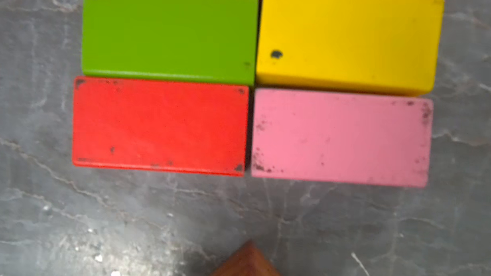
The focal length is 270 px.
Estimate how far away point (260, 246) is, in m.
0.107
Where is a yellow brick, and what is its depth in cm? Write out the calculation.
Pixel: (343, 38)
Endpoints: (260, 30), (437, 48)
Apparent size = sqrt((437 - 260)**2 + (48 - 30)**2) = 178 px
Physical size ~ 6.0 cm
Distance from the camera = focal length * physical size / apparent size = 270 * 6.0 / 178 = 9.1 cm
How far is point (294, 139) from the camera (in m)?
0.091
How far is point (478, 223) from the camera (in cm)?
10.5
